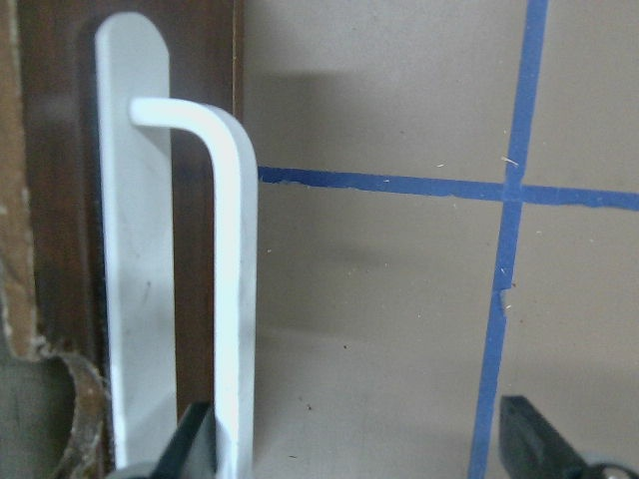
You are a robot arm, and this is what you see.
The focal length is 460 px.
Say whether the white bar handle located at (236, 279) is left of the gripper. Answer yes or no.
yes
